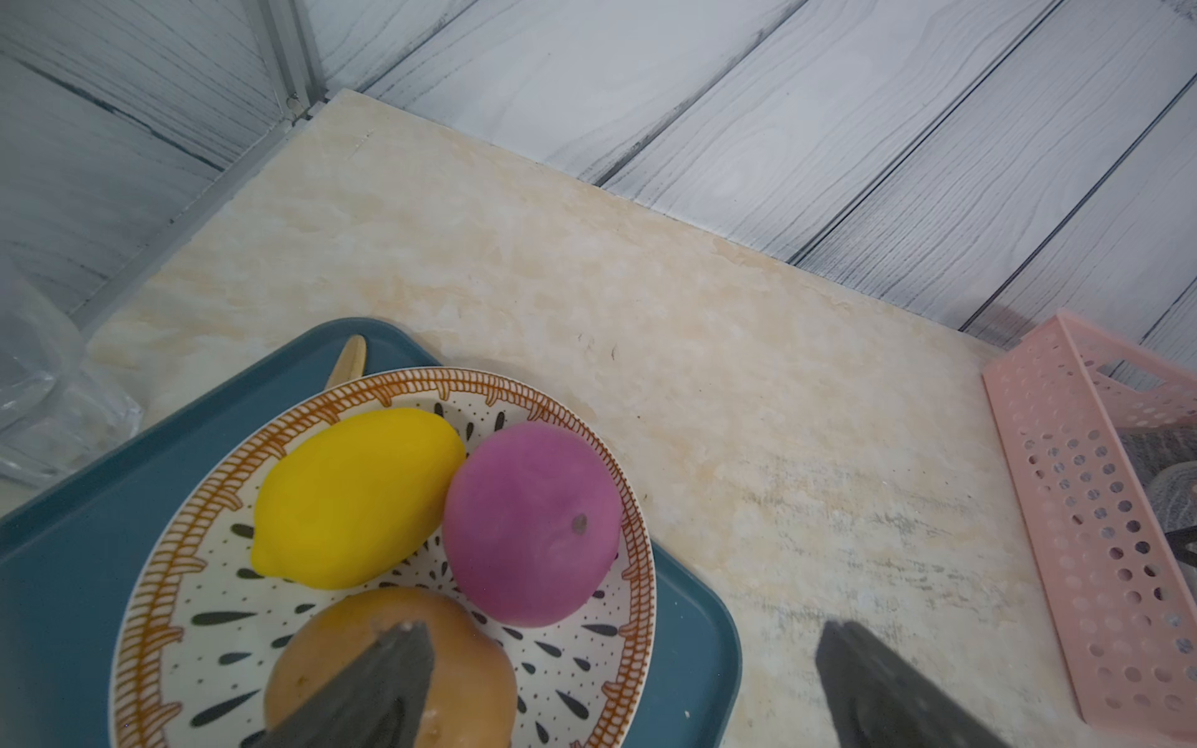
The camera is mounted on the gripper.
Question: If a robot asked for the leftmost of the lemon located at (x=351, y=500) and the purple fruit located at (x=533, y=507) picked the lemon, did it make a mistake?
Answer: no

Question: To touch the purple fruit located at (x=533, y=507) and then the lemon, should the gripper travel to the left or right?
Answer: left

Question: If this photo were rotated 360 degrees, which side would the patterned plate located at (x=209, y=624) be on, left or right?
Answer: left

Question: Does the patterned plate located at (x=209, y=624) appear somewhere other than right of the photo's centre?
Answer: yes

